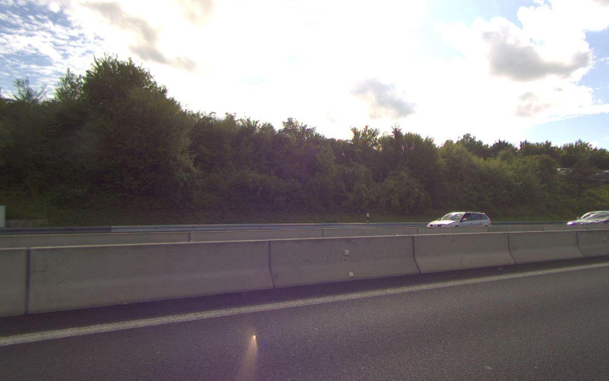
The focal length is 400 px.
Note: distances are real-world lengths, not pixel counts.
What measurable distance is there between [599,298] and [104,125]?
78.9 ft

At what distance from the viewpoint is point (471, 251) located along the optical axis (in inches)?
385

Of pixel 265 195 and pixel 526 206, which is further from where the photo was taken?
pixel 526 206

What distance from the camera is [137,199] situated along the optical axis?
25444 mm

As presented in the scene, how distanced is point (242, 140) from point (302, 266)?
2652 cm

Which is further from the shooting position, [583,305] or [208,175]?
[208,175]

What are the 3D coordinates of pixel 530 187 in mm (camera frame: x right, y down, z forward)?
(29366, -420, 52419)

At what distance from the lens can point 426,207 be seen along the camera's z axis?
40.2 meters

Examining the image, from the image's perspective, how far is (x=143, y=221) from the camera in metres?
23.9

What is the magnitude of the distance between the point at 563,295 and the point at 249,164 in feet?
90.2

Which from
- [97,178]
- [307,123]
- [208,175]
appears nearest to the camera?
[97,178]

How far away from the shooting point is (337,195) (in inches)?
1378

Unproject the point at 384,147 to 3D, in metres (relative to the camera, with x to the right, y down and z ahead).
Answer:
(8.16, -4.17, 40.89)

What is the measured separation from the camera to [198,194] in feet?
91.8

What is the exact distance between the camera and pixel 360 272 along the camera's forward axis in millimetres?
7781

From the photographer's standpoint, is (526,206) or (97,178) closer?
(97,178)

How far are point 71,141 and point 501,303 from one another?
28229 mm

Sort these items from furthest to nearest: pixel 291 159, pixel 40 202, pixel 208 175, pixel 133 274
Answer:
pixel 291 159, pixel 208 175, pixel 40 202, pixel 133 274

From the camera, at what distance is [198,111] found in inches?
1295

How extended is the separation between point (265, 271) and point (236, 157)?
26.5 metres

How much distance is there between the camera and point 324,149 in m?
33.7

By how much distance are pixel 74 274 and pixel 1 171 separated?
23.6 meters

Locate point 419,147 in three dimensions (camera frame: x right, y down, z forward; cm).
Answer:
(1145, -407, 3989)
